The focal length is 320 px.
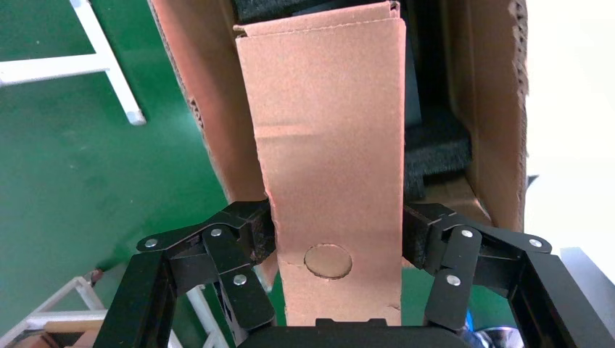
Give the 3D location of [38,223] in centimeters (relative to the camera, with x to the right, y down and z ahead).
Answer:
(-118.4, 20.2, 137.4)

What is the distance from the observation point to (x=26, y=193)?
1290 mm

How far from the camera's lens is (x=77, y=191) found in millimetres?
1235

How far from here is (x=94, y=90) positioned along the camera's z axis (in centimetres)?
100.1

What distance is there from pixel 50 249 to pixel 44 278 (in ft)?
0.850

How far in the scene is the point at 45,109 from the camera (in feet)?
3.516

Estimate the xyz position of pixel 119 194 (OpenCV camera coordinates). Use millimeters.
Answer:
(-726, 65, 1205)

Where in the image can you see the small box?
(326, 167)

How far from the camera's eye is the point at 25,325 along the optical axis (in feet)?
3.867

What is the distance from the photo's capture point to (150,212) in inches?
48.10

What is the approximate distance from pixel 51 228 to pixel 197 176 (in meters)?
0.832

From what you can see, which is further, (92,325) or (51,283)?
(51,283)

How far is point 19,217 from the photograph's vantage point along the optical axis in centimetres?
137.4

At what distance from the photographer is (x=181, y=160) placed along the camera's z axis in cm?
106.9

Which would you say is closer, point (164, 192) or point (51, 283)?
point (164, 192)

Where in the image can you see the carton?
(493,109)

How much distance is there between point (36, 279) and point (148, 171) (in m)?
1.091

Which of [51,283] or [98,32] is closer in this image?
[98,32]

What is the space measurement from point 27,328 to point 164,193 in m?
0.732
